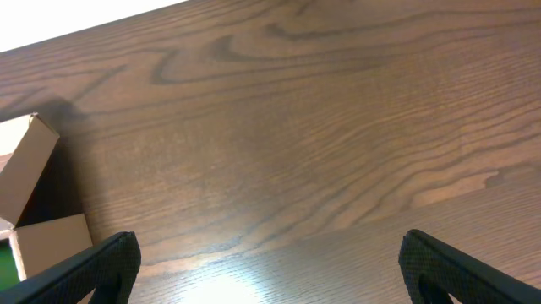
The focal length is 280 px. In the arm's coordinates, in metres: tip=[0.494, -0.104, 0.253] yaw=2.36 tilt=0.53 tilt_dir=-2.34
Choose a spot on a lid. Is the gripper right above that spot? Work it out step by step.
Lid: at (29, 138)
Going straight down, the gripper lands at: (271, 197)
Offset right in the image ~ -0.275 m
Offset up in the image ~ 0.068 m
Image right, in the arm's axes = (cos(yaw), sin(yaw)) = (cos(2.36), sin(2.36)) = (-0.710, 0.704)
Image up, in the arm's axes = (-sin(yaw), cos(yaw)) = (-0.704, -0.710)
Move = offset right * image right + offset up * image up = -0.275 * (-0.710, 0.704) + 0.068 * (-0.704, -0.710) = (0.147, -0.242) m
Target = tip + move = (0.494, -0.104) + (0.147, -0.242) = (0.641, -0.346) m
Length of the move = sqrt(0.147**2 + (-0.242)**2) = 0.283 m
Lined up (within 0.02 m)? 0.283 >= 0.02, so no
